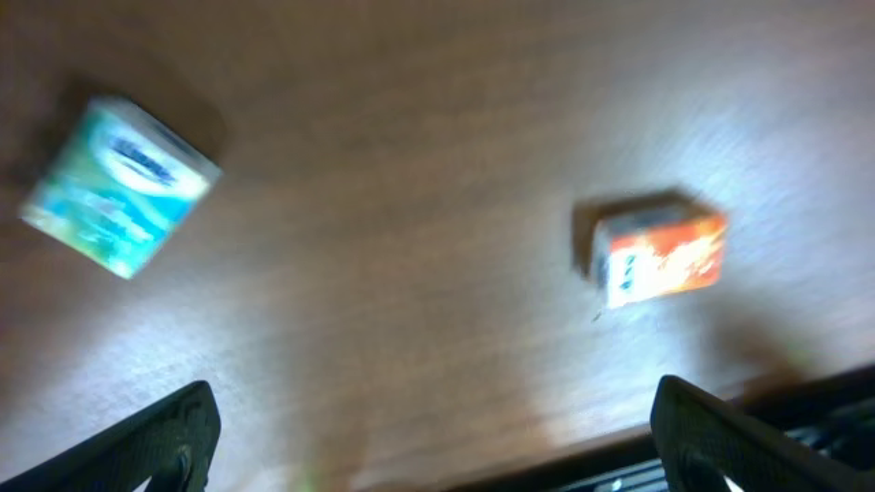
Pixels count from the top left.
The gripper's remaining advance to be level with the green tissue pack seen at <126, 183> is 12.7 centimetres.
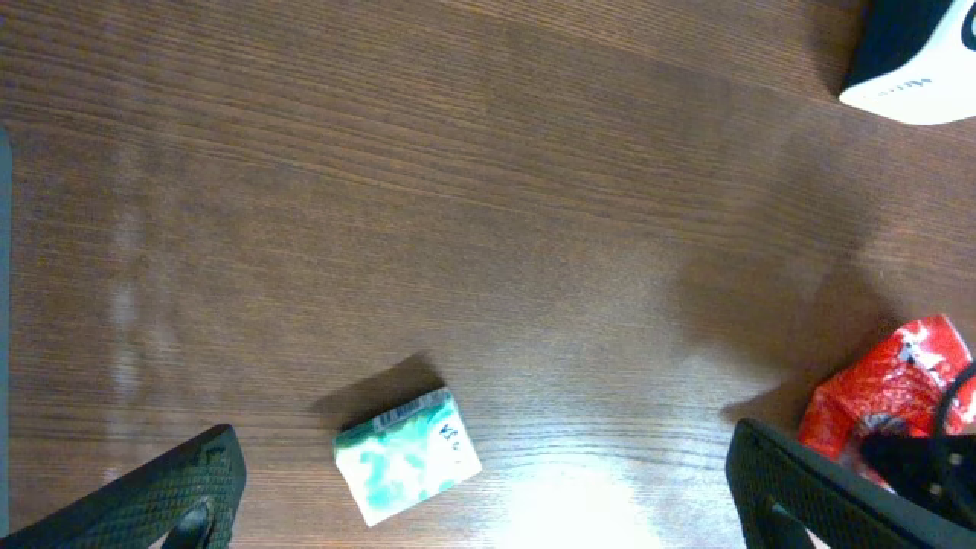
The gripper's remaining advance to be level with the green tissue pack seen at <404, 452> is 13.8 centimetres.
